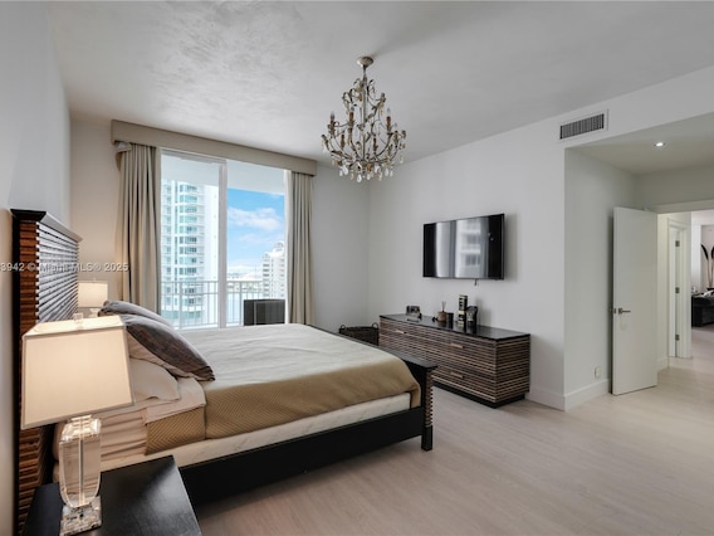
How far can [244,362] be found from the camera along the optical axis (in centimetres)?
265

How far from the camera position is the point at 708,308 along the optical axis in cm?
848

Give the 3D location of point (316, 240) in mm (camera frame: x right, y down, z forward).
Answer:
(-610, -408, 5735)

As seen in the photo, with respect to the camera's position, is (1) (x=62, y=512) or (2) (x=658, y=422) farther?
(2) (x=658, y=422)

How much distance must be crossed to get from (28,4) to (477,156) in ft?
13.1

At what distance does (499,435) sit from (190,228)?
427cm

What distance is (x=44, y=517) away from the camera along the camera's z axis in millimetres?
1243

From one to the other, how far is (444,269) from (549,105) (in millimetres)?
2130

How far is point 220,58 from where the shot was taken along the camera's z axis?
280 centimetres

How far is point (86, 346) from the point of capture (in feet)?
3.43

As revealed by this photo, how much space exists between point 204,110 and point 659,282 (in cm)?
599

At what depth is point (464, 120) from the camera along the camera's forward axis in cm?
386

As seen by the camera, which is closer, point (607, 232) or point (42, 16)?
point (42, 16)

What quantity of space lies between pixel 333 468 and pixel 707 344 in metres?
7.54

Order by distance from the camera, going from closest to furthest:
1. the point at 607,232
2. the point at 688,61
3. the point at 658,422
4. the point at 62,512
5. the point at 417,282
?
the point at 62,512 → the point at 688,61 → the point at 658,422 → the point at 607,232 → the point at 417,282

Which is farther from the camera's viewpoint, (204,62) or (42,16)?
(204,62)

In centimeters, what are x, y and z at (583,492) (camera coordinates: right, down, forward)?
(139, 137, 226)

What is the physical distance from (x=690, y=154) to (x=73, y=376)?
16.9 feet

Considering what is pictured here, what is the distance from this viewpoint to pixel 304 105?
3591mm

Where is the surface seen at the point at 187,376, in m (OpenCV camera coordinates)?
(-0.93, 0.60, 2.12)

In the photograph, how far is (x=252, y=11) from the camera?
228cm

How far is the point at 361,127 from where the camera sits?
8.91 ft

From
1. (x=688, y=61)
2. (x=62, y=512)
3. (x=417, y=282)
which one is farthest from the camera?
(x=417, y=282)
